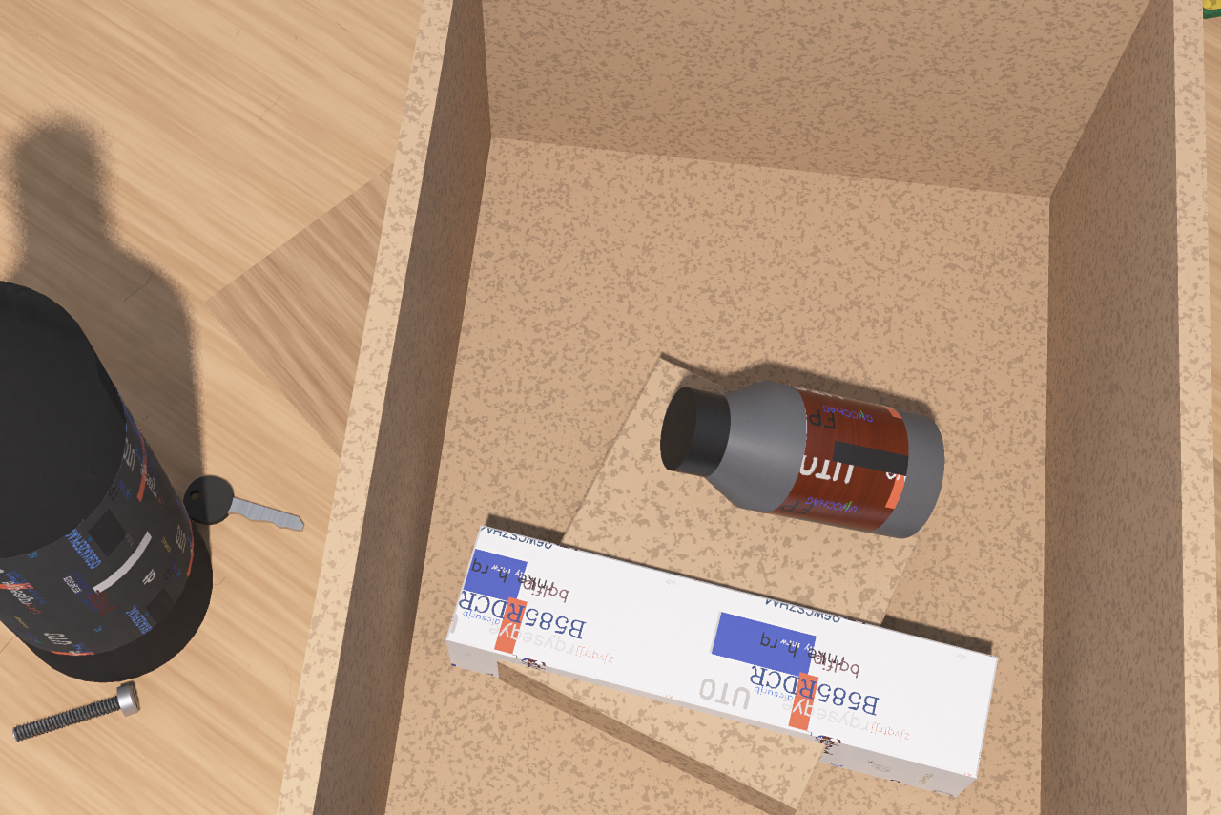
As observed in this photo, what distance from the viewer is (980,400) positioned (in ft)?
2.384

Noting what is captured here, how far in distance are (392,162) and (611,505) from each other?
0.635 feet

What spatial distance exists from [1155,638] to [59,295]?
0.454 meters

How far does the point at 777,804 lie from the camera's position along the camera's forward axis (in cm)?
63.8

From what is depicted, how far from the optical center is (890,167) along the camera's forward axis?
2.479 ft

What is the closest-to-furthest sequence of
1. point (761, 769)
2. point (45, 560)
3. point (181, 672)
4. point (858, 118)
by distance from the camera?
1. point (45, 560)
2. point (761, 769)
3. point (181, 672)
4. point (858, 118)

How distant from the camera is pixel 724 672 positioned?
641 millimetres

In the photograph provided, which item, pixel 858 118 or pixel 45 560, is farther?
pixel 858 118

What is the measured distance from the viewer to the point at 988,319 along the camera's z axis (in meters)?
0.741

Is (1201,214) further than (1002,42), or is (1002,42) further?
(1002,42)

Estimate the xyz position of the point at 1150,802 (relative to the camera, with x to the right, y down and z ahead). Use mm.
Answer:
(160, 117, 530)

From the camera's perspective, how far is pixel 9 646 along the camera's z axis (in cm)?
68.0

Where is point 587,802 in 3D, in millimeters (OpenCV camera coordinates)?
(-9, 146, 660)

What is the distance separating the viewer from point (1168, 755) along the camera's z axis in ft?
1.703

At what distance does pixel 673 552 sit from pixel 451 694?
100 millimetres

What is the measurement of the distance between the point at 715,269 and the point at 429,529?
0.534 ft

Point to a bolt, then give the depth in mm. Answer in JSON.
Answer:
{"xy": [81, 714], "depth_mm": 663}

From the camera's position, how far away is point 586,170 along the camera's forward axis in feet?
2.505

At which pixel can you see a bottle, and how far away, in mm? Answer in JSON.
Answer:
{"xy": [809, 455], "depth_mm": 618}
